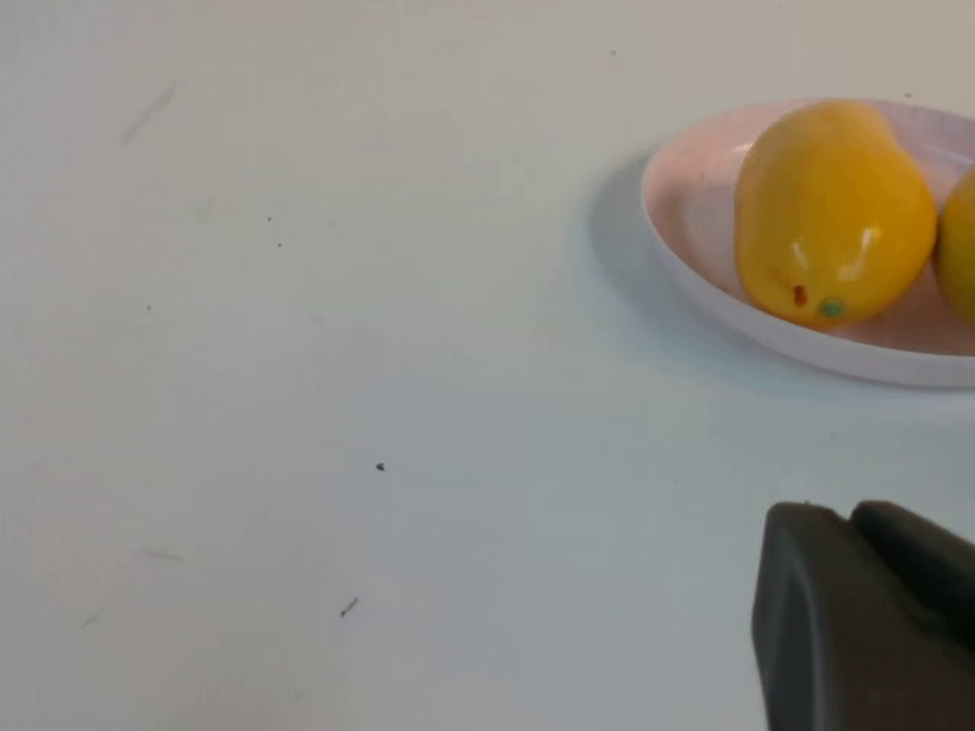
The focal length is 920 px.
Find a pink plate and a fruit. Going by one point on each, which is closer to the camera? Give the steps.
Pink plate: at (681, 186), depth ~ 39.7 cm
Fruit: at (834, 204), depth ~ 29.5 cm
Compare the depths: 29.5 < 39.7
Closer: fruit
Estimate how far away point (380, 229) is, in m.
0.387
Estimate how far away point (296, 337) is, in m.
0.334
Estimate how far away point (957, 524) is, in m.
0.267
